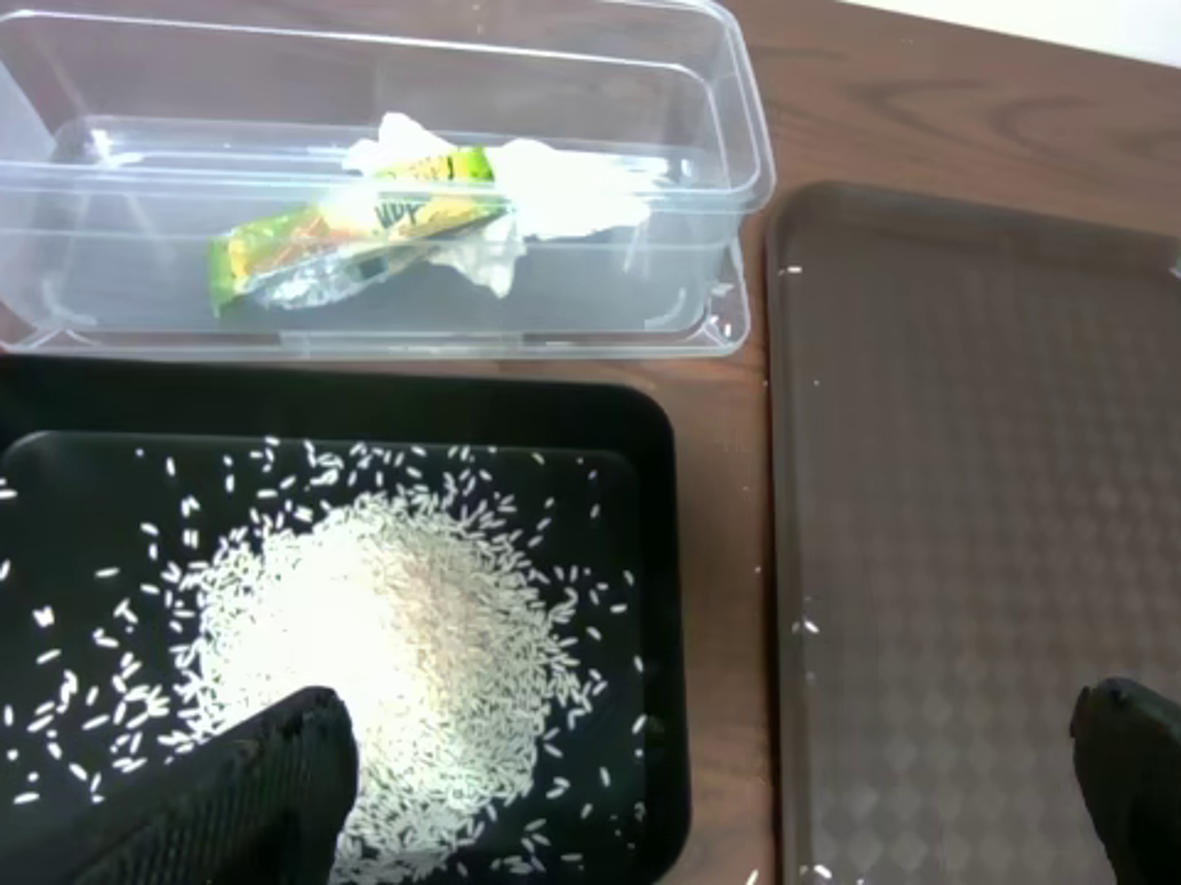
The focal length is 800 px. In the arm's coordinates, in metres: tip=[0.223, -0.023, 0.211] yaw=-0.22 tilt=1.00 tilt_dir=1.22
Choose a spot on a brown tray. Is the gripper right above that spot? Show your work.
Brown tray: at (1061, 527)
Where the gripper would land: (578, 846)
Gap right in the picture ≈ 0.218 m
Gap up in the picture ≈ 0.144 m
Picture right, in the arm's axes = (cos(yaw), sin(yaw)) = (cos(-0.22), sin(-0.22)) = (0.976, -0.218)
Picture up, in the arm's axes = (-sin(yaw), cos(yaw)) = (0.218, 0.976)
Move = gap right · picture right + gap up · picture up = 0.218 · (0.976, -0.218) + 0.144 · (0.218, 0.976) = (0.244, 0.093) m
Target = tip + move = (0.223, -0.023) + (0.244, 0.093) = (0.467, 0.070) m
Distance to move = √(0.244² + 0.093²) = 0.261 m
Lined up (within 0.02 m)? 0.261 ≥ 0.02, so no
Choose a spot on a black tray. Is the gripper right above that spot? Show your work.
Black tray: at (45, 421)
Where the gripper would land: (578, 846)
Gap right in the picture ≈ -0.224 m
Gap up in the picture ≈ 0.145 m
Picture right, in the arm's axes = (cos(yaw), sin(yaw)) = (cos(-0.22), sin(-0.22)) = (0.976, -0.218)
Picture up, in the arm's axes = (-sin(yaw), cos(yaw)) = (0.218, 0.976)
Move = gap right · picture right + gap up · picture up = -0.224 · (0.976, -0.218) + 0.145 · (0.218, 0.976) = (-0.187, 0.190) m
Target = tip + move = (0.223, -0.023) + (-0.187, 0.190) = (0.036, 0.167) m
Distance to move = √((-0.187)² + 0.190²) = 0.267 m
Lined up (within 0.02 m)? 0.267 ≥ 0.02, so no
